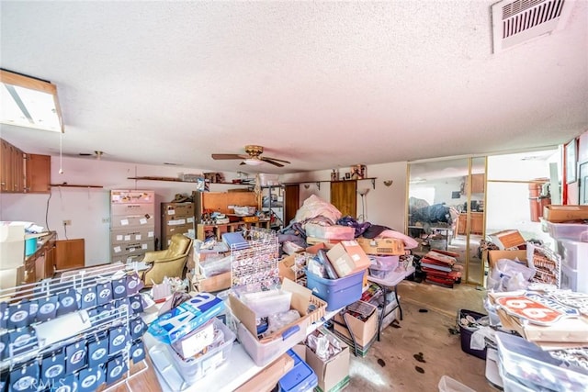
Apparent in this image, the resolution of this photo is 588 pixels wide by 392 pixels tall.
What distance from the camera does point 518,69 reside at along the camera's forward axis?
44.4 inches

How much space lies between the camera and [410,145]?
9.27 ft

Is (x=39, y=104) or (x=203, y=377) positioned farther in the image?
(x=39, y=104)

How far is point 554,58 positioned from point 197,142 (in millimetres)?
3115

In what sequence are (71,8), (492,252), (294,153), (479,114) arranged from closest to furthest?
(71,8), (479,114), (492,252), (294,153)

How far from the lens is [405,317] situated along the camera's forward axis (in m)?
2.49

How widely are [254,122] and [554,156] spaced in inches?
172

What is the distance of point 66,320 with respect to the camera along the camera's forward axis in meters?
0.71

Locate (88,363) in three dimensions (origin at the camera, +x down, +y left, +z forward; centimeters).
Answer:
(59, 73, 71)

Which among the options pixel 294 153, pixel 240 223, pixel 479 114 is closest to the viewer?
pixel 479 114

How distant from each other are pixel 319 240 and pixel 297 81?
69.7 inches

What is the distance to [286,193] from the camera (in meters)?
6.09

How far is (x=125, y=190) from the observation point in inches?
161

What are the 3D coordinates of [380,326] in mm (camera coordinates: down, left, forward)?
(1361, -906, 2107)

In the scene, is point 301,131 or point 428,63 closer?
point 428,63

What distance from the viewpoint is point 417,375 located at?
5.57ft

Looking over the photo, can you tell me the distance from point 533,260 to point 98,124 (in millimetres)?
4313

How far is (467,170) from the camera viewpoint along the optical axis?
11.5ft

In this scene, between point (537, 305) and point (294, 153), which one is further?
point (294, 153)

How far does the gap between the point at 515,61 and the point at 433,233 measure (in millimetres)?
3557

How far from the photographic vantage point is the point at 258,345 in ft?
2.91

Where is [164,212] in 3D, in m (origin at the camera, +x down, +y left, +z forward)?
(0.38, 2.96, 4.63)

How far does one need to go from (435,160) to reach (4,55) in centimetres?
495
